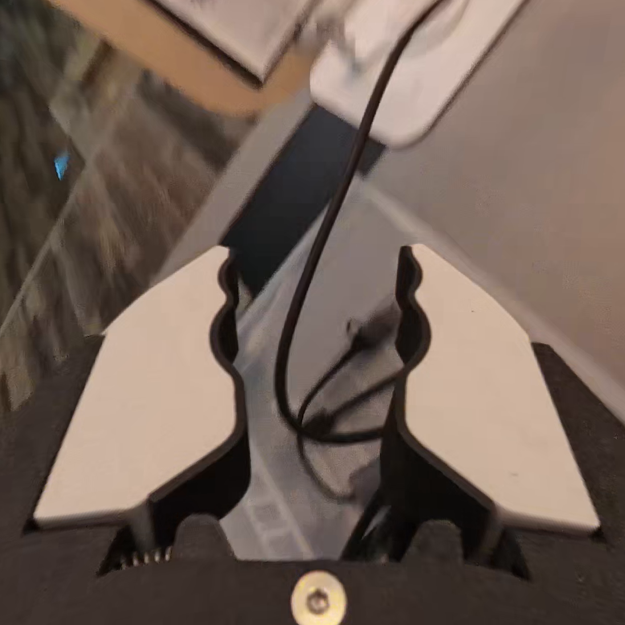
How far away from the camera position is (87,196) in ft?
8.324

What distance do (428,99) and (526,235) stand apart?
0.470ft

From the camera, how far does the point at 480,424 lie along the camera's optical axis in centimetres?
7.5

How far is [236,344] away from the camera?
0.359 feet

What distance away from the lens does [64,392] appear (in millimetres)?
81

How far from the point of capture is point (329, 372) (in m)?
0.360

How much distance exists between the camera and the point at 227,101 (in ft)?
0.883

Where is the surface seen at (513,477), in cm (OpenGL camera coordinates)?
(2.9, -2.4, -6.8)

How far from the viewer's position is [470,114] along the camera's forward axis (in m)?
0.335

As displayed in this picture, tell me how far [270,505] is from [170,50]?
28.9 cm

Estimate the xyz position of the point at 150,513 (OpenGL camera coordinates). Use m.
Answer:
(-0.022, -0.027, -0.065)

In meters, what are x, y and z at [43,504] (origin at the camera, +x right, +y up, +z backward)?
(-0.036, -0.026, -0.065)

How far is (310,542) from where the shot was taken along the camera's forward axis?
0.349m

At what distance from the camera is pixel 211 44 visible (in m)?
0.249
